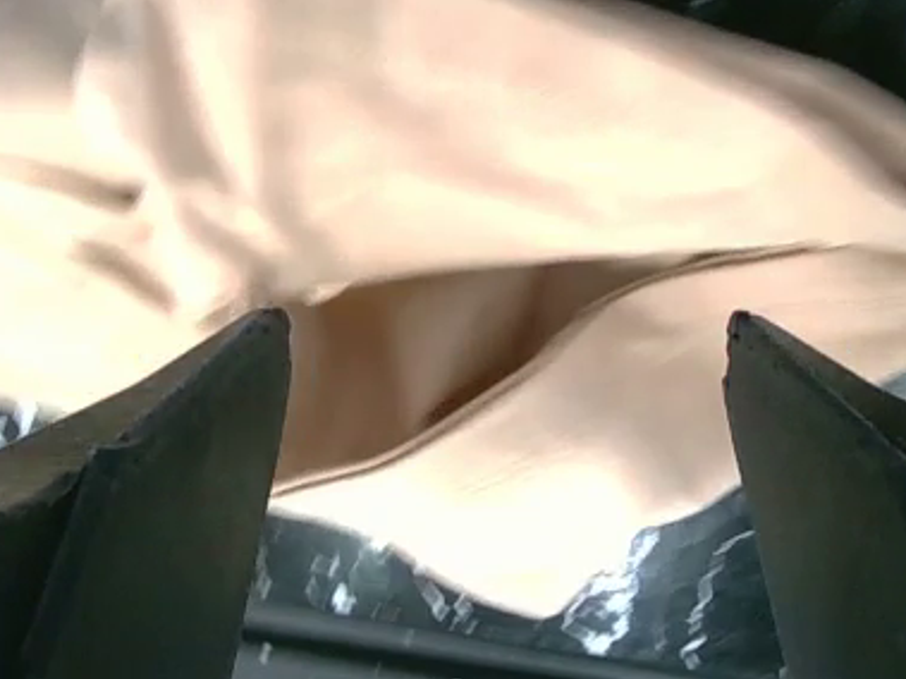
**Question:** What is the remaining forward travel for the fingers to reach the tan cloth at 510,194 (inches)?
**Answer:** 2.3 inches

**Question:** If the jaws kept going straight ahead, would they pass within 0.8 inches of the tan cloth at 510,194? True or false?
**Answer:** false

